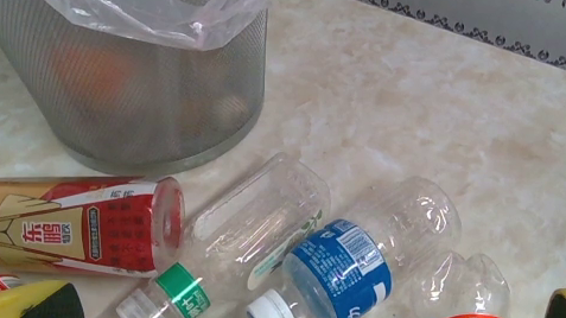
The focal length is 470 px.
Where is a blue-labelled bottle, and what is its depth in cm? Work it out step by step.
Position in the image: (342, 271)
Edge pixels: (324, 227), (380, 301)
Apparent size = sqrt((380 - 324)**2 + (301 - 227)**2) = 93 px
Physical size ~ 6.0 cm
Distance = focal length * physical size / apparent size = 470 * 6.0 / 93 = 30.3 cm
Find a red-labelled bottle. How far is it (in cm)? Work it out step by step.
Position in the image: (94, 226)
Edge pixels: (59, 270), (61, 178)
Apparent size = sqrt((61 - 59)**2 + (270 - 178)**2) = 92 px
Physical size ~ 6.3 cm
Distance = focal length * physical size / apparent size = 470 * 6.3 / 92 = 32.2 cm
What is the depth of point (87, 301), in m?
0.34
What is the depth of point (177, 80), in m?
0.35
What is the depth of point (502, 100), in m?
0.51
